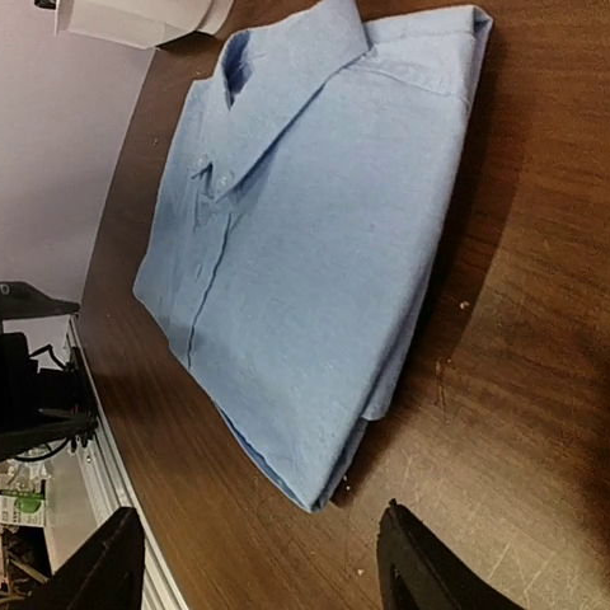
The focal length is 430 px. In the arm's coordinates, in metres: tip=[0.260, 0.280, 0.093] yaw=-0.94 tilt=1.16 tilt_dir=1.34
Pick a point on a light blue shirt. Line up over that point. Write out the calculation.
Light blue shirt: pixel (311, 281)
Where the gripper would land: (447, 495)
Gap right in the image ≈ -0.035 m
Gap up in the image ≈ 0.089 m
Image right, in the arm's axes = (cos(yaw), sin(yaw)) = (cos(-0.94), sin(-0.94)) = (0.590, -0.808)
Image up, in the arm's axes = (-sin(yaw), cos(yaw)) = (0.808, 0.590)
Move = gap right × image right + gap up × image up = -0.035 × (0.590, -0.808) + 0.089 × (0.808, 0.590) = (0.051, 0.081) m
New position = tip + move = (0.260, 0.280) + (0.051, 0.081) = (0.311, 0.361) m
Distance to move = √(0.051² + 0.081²) = 0.096 m
Lined up before moving (within 0.02 m)? 0.096 ≥ 0.02, so no
